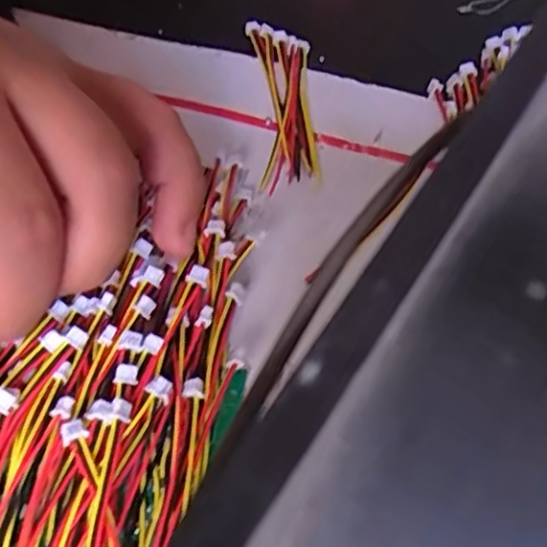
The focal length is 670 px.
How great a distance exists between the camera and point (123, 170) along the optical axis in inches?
6.25

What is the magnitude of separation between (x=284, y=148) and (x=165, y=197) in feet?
0.169

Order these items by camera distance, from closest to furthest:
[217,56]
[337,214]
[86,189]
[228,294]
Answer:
[86,189] < [228,294] < [337,214] < [217,56]

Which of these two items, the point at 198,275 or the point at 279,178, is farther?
the point at 279,178

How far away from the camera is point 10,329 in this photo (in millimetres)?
161

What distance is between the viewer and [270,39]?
0.248 metres

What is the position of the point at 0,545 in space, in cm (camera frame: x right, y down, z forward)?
(-6.0, 5.9, 14.7)

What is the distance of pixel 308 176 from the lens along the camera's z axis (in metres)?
0.211

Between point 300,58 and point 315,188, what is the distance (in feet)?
0.197

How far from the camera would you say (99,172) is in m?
0.157

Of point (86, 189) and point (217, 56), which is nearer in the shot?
point (86, 189)

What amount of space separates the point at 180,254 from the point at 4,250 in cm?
5.2

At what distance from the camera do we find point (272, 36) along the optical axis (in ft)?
0.816

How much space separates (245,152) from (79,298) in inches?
2.87

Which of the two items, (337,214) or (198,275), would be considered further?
(337,214)

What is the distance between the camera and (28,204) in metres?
0.144

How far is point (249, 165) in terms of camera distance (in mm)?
213

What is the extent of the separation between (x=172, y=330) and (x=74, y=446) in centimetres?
3.8

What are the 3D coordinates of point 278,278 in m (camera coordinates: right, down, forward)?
(0.001, 0.001, 0.191)

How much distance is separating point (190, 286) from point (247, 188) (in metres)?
0.047

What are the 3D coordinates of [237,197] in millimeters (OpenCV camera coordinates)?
(-11, -23, 206)

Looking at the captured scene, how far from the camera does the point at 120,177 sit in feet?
0.521

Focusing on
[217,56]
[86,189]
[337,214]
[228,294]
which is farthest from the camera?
[217,56]
